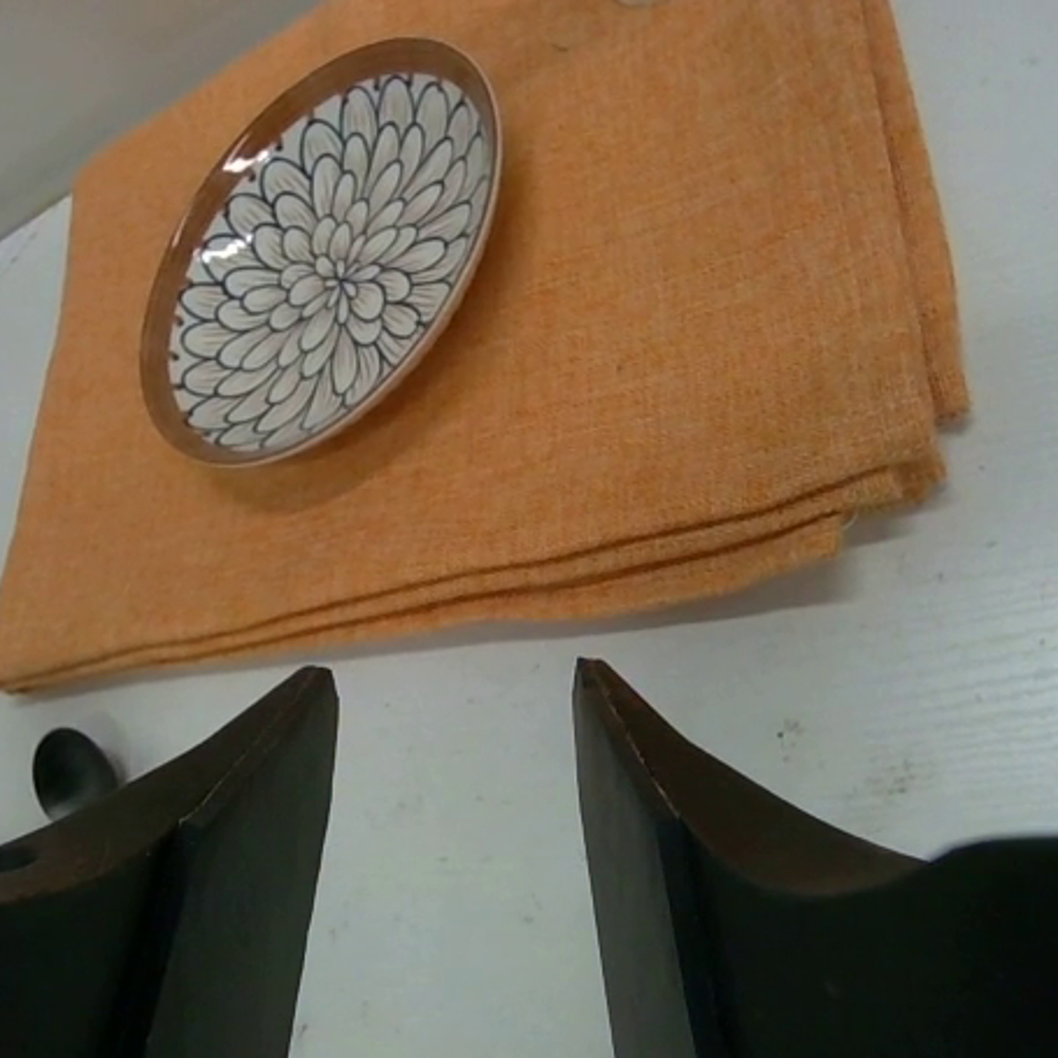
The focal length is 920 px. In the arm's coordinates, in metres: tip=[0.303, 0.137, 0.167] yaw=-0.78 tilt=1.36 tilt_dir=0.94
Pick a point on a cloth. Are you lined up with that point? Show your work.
Cloth: at (696, 366)
Going straight down, the gripper lands at: (754, 812)
Offset right in the image ≈ 0.006 m (measured parallel to the ground, though from here the point appears left of the landing spot)
Offset up in the image ≈ 0.139 m
Image right, in the arm's axes = (cos(yaw), sin(yaw)) = (cos(-0.78), sin(-0.78)) = (0.711, -0.703)
Image up, in the arm's axes = (-sin(yaw), cos(yaw)) = (0.703, 0.711)
Move = offset right × image right + offset up × image up = 0.006 × (0.711, -0.703) + 0.139 × (0.703, 0.711) = (0.102, 0.095) m
Goal = tip + move = (0.303, 0.137) + (0.102, 0.095) = (0.405, 0.232) m
Length of the move = √(0.102² + 0.095²) = 0.139 m
Lined up (within 0.02 m)? 0.139 ≥ 0.02, so no
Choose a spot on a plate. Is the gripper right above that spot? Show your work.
Plate: at (324, 254)
Going straight down, the gripper lands at: (754, 812)
Offset right in the image ≈ -0.158 m
Offset up in the image ≈ 0.266 m
Image right, in the arm's axes = (cos(yaw), sin(yaw)) = (cos(-0.78), sin(-0.78)) = (0.711, -0.703)
Image up, in the arm's axes = (-sin(yaw), cos(yaw)) = (0.703, 0.711)
Move = offset right × image right + offset up × image up = -0.158 × (0.711, -0.703) + 0.266 × (0.703, 0.711) = (0.075, 0.300) m
Goal = tip + move = (0.303, 0.137) + (0.075, 0.300) = (0.378, 0.437) m
Length of the move = √(0.075² + 0.300²) = 0.309 m
Lined up (within 0.02 m)? 0.309 ≥ 0.02, so no
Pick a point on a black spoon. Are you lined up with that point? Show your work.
Black spoon: at (75, 773)
Going straight down, the gripper lands at: (754, 812)
Offset right in the image ≈ -0.291 m
Offset up in the image ≈ 0.044 m
Image right, in the arm's axes = (cos(yaw), sin(yaw)) = (cos(-0.78), sin(-0.78)) = (0.711, -0.703)
Image up, in the arm's axes = (-sin(yaw), cos(yaw)) = (0.703, 0.711)
Move = offset right × image right + offset up × image up = -0.291 × (0.711, -0.703) + 0.044 × (0.703, 0.711) = (-0.176, 0.236) m
Goal = tip + move = (0.303, 0.137) + (-0.176, 0.236) = (0.127, 0.373) m
Length of the move = √((-0.176)² + 0.236²) = 0.294 m
Lined up (within 0.02 m)? 0.294 ≥ 0.02, so no
